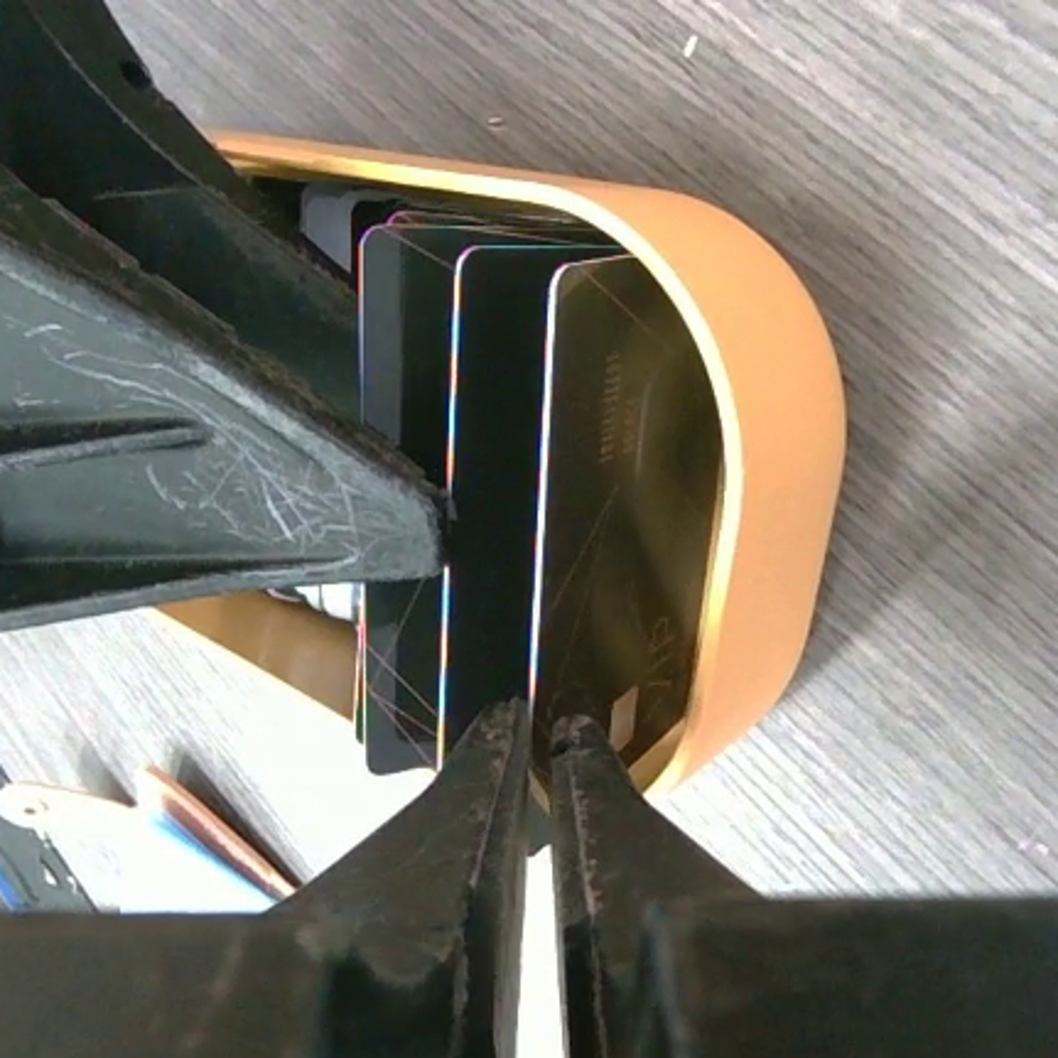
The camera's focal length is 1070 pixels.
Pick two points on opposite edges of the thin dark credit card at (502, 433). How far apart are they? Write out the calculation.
True size ≈ 7.1 cm
Opposite edges: (442, 742), (539, 243)
Size in the image = sqrt((539 - 442)^2 + (742 - 243)^2) = 508 px
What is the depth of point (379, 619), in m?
0.15
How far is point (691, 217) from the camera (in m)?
0.14
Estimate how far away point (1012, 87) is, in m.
0.14
